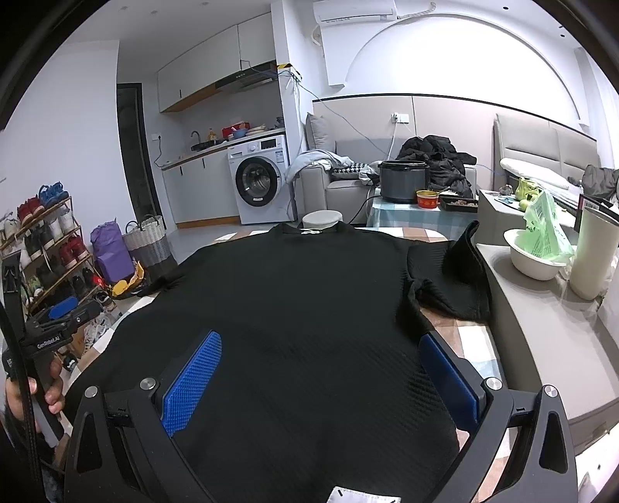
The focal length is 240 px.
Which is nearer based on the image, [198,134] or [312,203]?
[312,203]

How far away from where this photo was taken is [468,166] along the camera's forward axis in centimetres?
166.1

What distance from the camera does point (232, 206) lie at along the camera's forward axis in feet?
8.765

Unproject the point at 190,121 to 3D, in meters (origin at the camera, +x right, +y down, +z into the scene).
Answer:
(-1.915, -2.152, 2.670)

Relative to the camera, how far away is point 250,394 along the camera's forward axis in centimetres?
24.1

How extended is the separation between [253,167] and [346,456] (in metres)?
2.512

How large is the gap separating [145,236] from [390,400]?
1.903m

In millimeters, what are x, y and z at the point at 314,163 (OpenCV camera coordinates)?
(-41, -891, 1935)

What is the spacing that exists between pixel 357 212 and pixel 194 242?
6.009ft

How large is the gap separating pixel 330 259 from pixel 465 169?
1.852 m

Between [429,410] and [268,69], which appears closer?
[429,410]

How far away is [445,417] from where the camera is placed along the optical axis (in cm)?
18.5

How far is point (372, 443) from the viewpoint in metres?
0.178

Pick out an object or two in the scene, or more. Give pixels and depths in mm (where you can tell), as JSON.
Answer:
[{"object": "tall cup", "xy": [592, 255]}, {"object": "table", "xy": [464, 341], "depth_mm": 270}, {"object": "white bowl", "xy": [534, 263]}]

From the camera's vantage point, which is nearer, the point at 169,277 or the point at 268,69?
the point at 169,277

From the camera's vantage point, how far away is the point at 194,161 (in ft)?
8.229

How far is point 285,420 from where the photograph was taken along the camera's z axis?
8.31 inches

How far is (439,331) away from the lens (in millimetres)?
298
